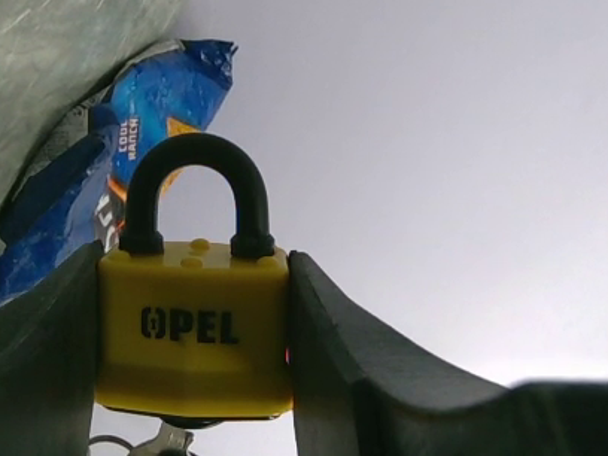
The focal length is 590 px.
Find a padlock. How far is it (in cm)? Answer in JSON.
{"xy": [192, 340], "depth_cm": 12.8}
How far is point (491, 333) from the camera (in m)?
0.65
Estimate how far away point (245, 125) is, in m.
0.61
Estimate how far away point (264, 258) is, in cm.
13.5
